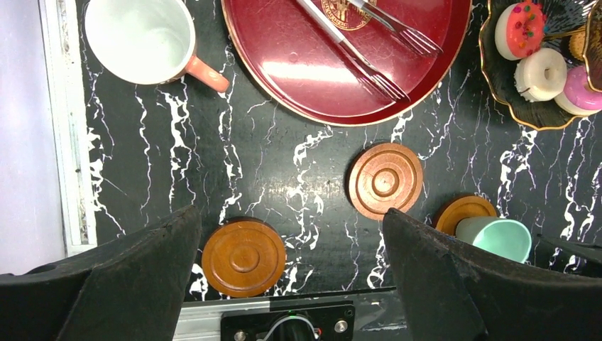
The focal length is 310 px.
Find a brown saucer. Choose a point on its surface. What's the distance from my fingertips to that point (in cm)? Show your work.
Where the fingertips would meet: at (290, 210), depth ≈ 14.9 cm
Brown saucer: at (385, 173), depth ≈ 42.0 cm
Forward = object depth − fingertip depth = 42.0 − 14.9 = 27.1 cm
Right of the fingertips ≈ 12.6 cm
Down from the fingertips ≈ -1.7 cm
Total distance = √(forward² + right² + down²) = √(27.1² + 12.6² + (-1.7)²) = 29.9 cm
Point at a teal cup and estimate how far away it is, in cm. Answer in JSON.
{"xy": [498, 234], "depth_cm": 42.3}
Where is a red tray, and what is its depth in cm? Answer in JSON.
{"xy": [291, 57], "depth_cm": 36.7}
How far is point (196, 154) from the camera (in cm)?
37.3
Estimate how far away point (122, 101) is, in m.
0.344
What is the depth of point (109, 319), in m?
0.077
